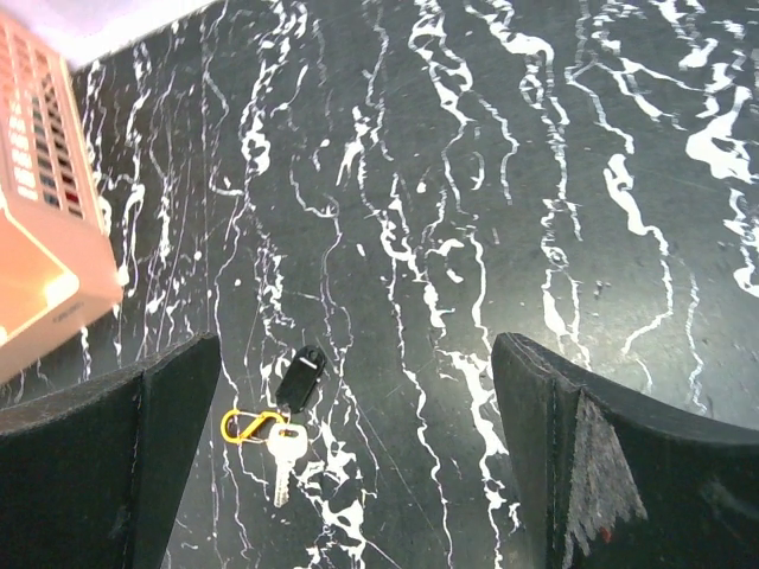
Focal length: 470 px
* **the dark fob at (301, 376) major axis length:** 46 millimetres
* **lens-to-dark fob at (301, 376) distance:** 316 millimetres
* **nearer to lens (the orange slotted organizer at (59, 204) / the tiny orange S-shaped clip at (259, 417)):** The tiny orange S-shaped clip
* **the key at (288, 439) depth from viewpoint:** 311 millimetres
